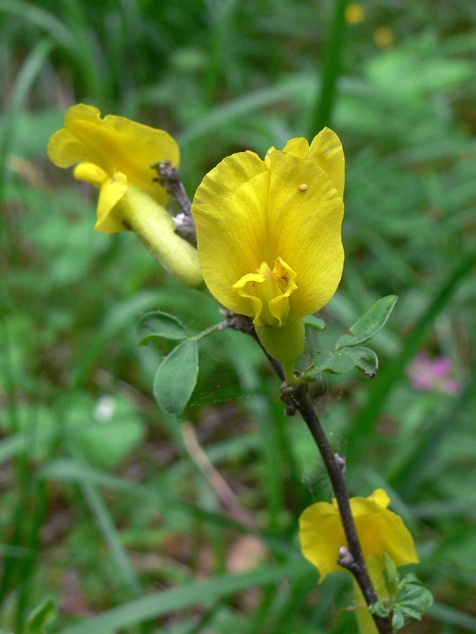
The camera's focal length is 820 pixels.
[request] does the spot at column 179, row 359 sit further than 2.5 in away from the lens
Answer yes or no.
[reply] yes
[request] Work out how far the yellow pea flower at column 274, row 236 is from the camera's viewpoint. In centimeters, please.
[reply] approximately 9 cm
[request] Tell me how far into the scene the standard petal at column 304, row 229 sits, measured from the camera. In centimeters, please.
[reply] approximately 9 cm
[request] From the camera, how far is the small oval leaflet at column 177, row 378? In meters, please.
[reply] approximately 0.09 m
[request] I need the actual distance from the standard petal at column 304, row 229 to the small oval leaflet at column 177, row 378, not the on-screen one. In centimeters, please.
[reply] approximately 2 cm
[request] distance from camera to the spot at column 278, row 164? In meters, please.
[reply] approximately 0.09 m
